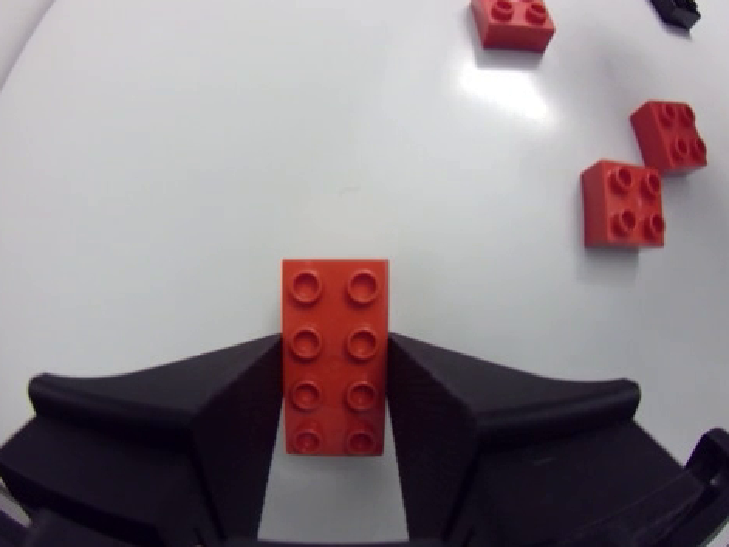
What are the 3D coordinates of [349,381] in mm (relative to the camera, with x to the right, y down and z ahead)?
(-4, 33, 104)

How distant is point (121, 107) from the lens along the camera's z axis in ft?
0.488

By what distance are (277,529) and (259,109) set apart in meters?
0.197

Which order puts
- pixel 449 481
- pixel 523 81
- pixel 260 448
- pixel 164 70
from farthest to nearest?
pixel 164 70 > pixel 523 81 > pixel 260 448 > pixel 449 481

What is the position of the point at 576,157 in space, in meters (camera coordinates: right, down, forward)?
(0.090, -0.046, 0.122)

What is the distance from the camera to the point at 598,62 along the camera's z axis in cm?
12.0

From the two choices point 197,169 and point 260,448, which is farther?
point 197,169

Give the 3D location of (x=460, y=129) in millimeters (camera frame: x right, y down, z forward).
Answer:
(39, -56, 128)

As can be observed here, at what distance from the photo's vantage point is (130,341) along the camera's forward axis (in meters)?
0.143

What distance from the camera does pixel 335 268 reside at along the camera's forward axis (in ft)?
0.339

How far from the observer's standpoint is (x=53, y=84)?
0.162 metres

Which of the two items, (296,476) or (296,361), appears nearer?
(296,361)

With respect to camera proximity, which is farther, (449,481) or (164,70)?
(164,70)

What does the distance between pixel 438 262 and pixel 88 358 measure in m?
0.188

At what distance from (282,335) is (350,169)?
0.069 metres

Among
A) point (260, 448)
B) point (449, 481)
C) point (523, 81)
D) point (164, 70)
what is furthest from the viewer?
point (164, 70)

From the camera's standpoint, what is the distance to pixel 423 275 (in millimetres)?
129

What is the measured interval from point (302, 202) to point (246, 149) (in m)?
0.036

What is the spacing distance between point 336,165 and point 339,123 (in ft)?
0.061

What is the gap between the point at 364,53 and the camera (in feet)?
0.437

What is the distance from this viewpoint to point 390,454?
0.420 feet

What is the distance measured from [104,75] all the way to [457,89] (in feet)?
0.700

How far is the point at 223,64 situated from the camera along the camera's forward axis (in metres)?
0.141
